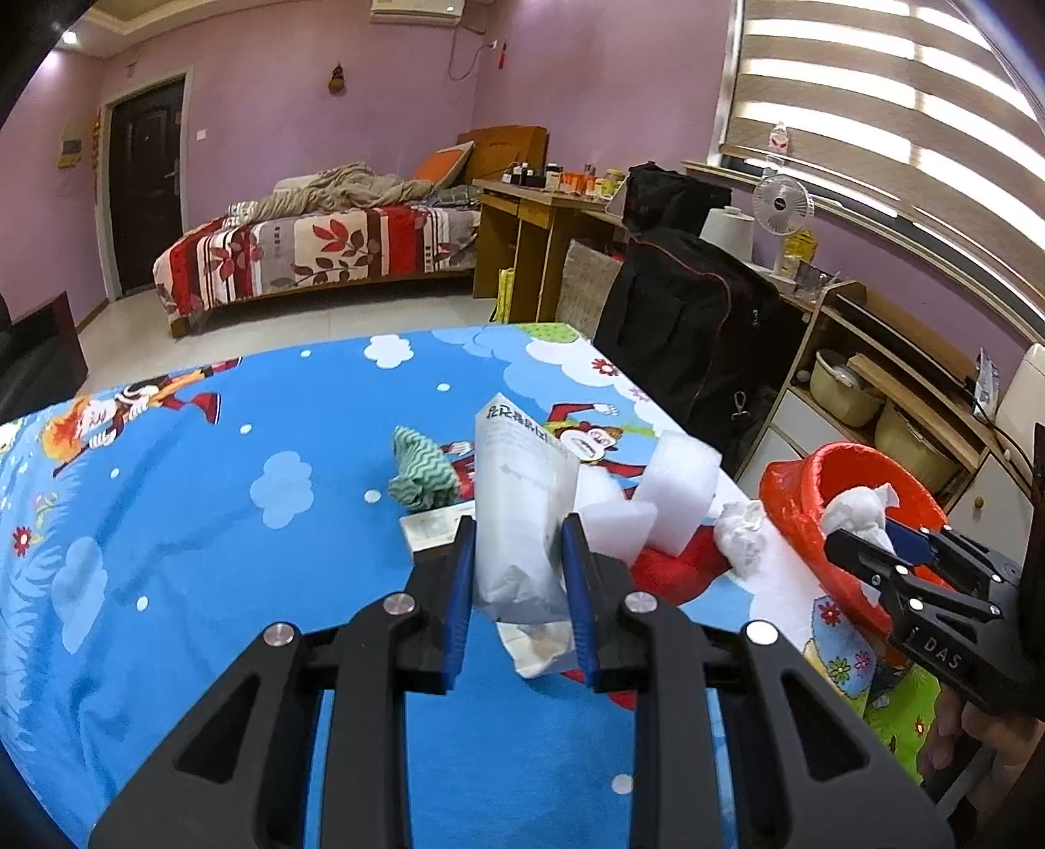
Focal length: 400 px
### open gripper how much for the green zigzag-pattern cloth at column 421, row 473? Roughly is fine.
0.04 m

### Which is nearer to the camera, would you say: the white paper packet at column 522, row 516 or the bright blue cartoon cloth at column 196, row 509?
the white paper packet

### Tell me which of the green zigzag-pattern cloth at column 421, row 473 and the wooden desk at column 541, row 222 sits nearer to the lens.
the green zigzag-pattern cloth

